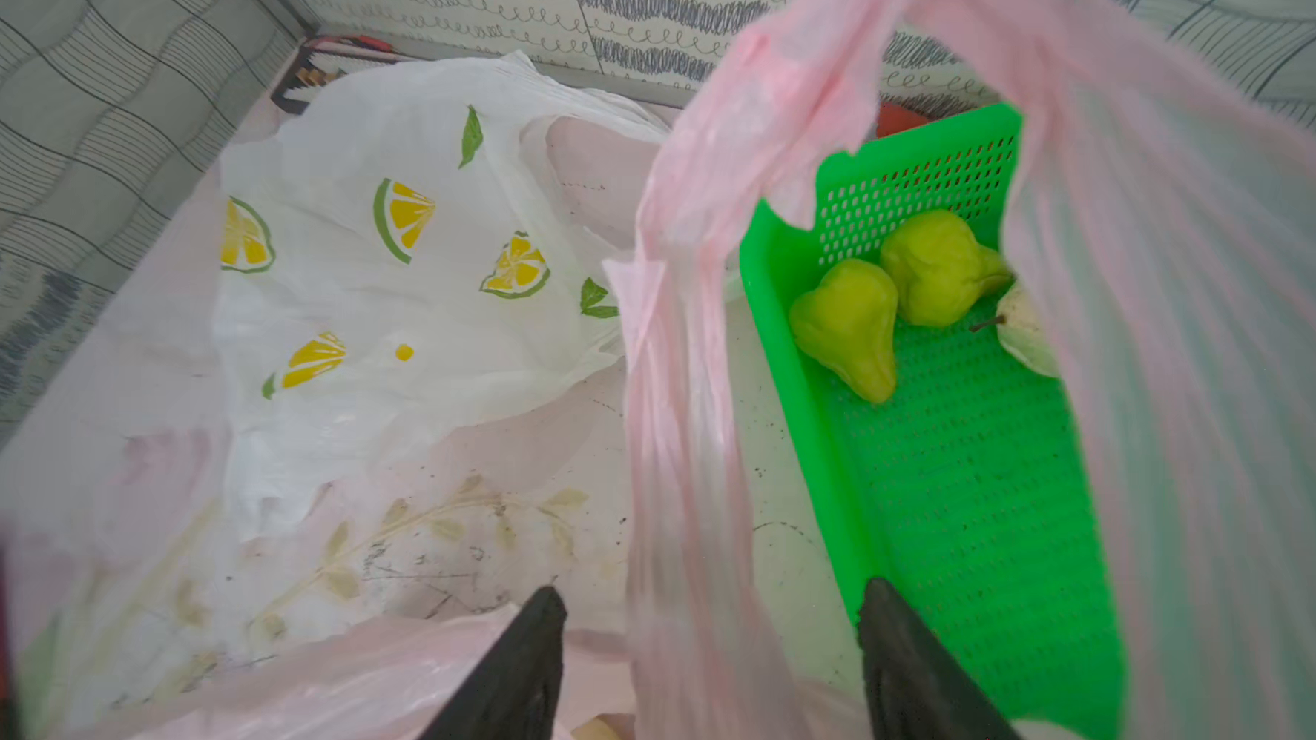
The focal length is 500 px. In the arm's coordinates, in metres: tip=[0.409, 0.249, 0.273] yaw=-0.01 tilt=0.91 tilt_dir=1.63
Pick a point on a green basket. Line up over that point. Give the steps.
Green basket: pixel (946, 483)
Going straight down, the gripper lands at: (739, 591)
Gap right in the image ≈ 0.137 m
Gap up in the image ≈ 0.061 m
Image right, in the arm's axes = (cos(yaw), sin(yaw)) = (cos(-0.01), sin(-0.01)) = (1.000, -0.010)
Image up, in the arm's axes = (-sin(yaw), cos(yaw)) = (0.010, 1.000)
Move = gap right × image right + gap up × image up = 0.137 × (1.000, -0.010) + 0.061 × (0.010, 1.000) = (0.138, 0.060) m
Target = tip + move = (0.409, 0.249) + (0.138, 0.060) = (0.547, 0.309) m
Length of the move = √(0.138² + 0.060²) = 0.150 m
Lined up to begin with (within 0.02 m)? 0.150 ≥ 0.02, so no
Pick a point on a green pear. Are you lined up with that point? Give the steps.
Green pear: pixel (843, 316)
Going straight down, the gripper lands at: (739, 591)
Gap right in the image ≈ 0.070 m
Gap up in the image ≈ 0.147 m
Image right, in the arm's axes = (cos(yaw), sin(yaw)) = (cos(-0.01), sin(-0.01)) = (1.000, -0.010)
Image up, in the arm's axes = (-sin(yaw), cos(yaw)) = (0.010, 1.000)
Move = gap right × image right + gap up × image up = 0.070 × (1.000, -0.010) + 0.147 × (0.010, 1.000) = (0.071, 0.146) m
Target = tip + move = (0.409, 0.249) + (0.071, 0.146) = (0.480, 0.395) m
Length of the move = √(0.071² + 0.146²) = 0.162 m
Lined up (within 0.02 m)? 0.162 ≥ 0.02, so no
